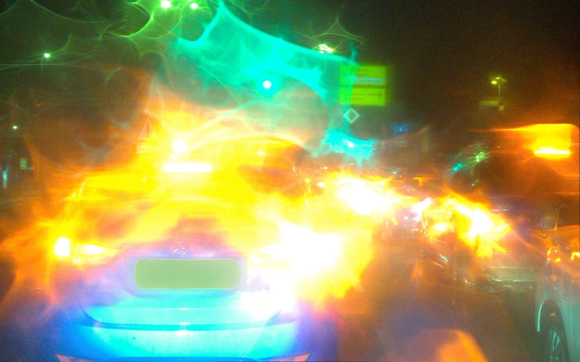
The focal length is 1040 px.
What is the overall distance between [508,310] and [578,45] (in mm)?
29739

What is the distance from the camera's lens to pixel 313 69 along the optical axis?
49.9 metres

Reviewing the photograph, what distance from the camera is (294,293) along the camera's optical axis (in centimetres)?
563

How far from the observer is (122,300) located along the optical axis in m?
5.64

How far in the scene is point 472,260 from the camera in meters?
9.83

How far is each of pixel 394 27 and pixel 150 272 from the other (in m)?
45.0

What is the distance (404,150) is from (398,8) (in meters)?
7.65

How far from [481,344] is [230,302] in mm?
4234

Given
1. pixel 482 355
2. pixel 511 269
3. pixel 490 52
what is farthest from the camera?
pixel 490 52

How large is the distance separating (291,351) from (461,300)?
15.5ft

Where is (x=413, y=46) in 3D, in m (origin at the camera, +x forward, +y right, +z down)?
(49.54, 5.99, -6.21)

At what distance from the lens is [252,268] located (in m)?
5.68

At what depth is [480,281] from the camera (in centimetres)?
975

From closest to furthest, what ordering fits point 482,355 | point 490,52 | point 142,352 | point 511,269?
point 142,352
point 482,355
point 511,269
point 490,52

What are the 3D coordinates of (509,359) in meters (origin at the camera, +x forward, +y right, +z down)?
(8.11, 1.74, 1.42)

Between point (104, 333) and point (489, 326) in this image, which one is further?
point (489, 326)

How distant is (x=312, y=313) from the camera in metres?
5.64

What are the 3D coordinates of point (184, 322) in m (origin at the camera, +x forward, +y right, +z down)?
(5.59, -0.56, 0.78)

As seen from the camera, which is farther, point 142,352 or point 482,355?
point 482,355

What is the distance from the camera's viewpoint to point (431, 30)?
1942 inches

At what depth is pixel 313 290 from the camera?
5.65 meters

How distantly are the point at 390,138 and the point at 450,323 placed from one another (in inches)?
1434
